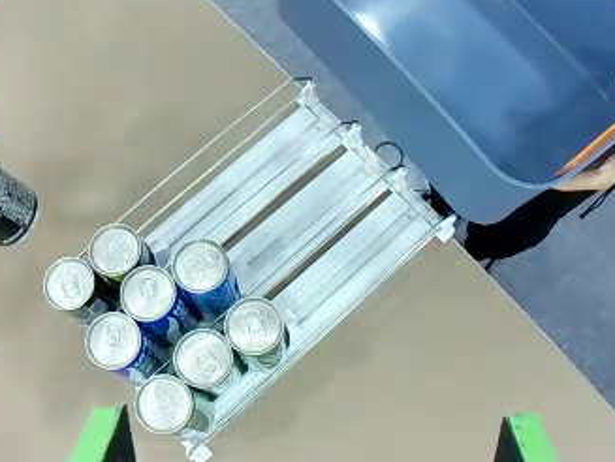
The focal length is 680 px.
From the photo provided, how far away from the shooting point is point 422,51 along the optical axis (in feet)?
1.82

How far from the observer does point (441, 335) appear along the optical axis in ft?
2.37

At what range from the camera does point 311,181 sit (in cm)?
77.3

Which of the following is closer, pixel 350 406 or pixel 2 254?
pixel 350 406

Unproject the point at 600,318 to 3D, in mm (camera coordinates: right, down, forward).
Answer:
(782, 231, 1678)

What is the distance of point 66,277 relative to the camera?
612 millimetres

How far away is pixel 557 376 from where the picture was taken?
0.70 metres

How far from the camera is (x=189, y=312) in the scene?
63.1cm

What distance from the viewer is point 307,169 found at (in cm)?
78.0

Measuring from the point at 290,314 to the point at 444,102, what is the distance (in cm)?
29.8

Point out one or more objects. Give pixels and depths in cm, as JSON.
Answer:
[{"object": "bin", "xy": [456, 34], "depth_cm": 56.2}, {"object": "rack", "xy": [324, 188], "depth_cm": 77.1}]

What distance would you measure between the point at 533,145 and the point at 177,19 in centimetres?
52.6

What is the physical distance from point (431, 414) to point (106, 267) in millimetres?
367

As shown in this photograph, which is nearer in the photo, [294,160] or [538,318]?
[294,160]

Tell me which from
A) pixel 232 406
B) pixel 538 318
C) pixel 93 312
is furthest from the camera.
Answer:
pixel 538 318

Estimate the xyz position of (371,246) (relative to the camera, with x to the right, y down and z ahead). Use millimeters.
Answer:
(71, 18, 748)

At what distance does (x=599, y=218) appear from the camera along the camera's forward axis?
176.6cm

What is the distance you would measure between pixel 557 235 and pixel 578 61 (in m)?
1.29
